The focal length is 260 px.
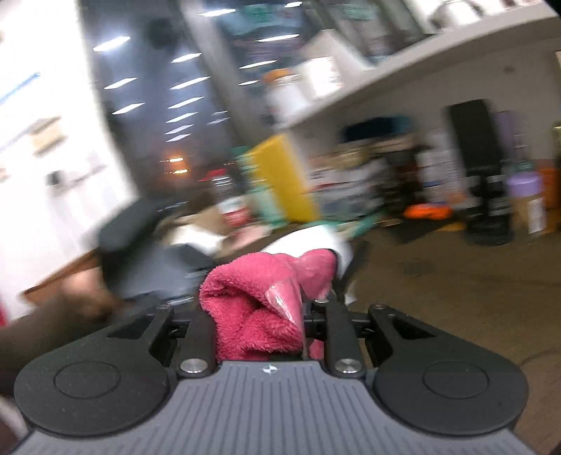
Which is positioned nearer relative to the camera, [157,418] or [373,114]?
[157,418]

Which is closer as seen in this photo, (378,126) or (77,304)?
(77,304)

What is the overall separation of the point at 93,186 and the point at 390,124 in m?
0.987

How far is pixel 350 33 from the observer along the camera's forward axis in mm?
1262

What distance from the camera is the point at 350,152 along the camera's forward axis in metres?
0.417

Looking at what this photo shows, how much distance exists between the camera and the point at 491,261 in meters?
0.206

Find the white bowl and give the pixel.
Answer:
(333, 245)

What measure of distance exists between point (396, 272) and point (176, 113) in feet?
3.588

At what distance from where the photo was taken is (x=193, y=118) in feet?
3.483

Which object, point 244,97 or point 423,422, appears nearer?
point 423,422

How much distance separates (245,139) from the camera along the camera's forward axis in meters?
1.123

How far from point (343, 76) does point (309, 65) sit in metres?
0.073

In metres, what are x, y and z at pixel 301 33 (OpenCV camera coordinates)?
(0.178, -1.158, 1.227)

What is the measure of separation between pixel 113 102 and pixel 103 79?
14.4 cm

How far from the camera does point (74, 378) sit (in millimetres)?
41

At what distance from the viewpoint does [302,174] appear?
0.549 meters

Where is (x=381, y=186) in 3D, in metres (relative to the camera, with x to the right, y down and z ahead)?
(0.186, -0.073, 0.414)

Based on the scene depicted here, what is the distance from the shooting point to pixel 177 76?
101.0 centimetres

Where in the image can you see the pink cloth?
(252,300)
